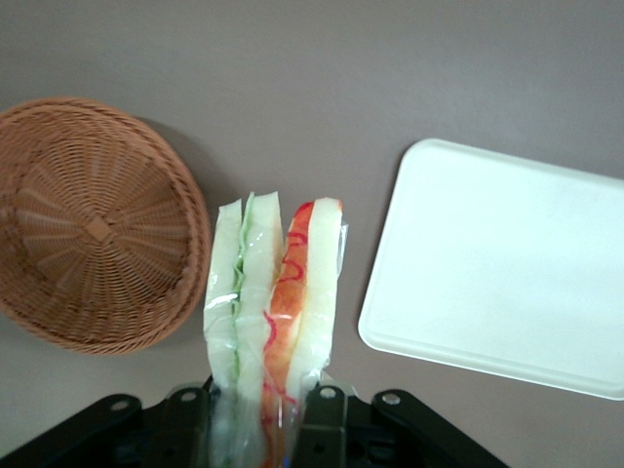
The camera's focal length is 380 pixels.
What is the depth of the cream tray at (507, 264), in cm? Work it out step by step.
True span ≈ 26.8 cm
Edge pixels: (488, 372), (533, 161)
Span in pixels = sqrt((533 - 488)^2 + (372 - 161)^2) = 216 px
Distance = focal length * true span / span in pixels = 380 * 26.8 / 216 = 47.1 cm
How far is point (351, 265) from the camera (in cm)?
46.4
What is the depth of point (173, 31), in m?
0.411
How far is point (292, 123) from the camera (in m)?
0.428
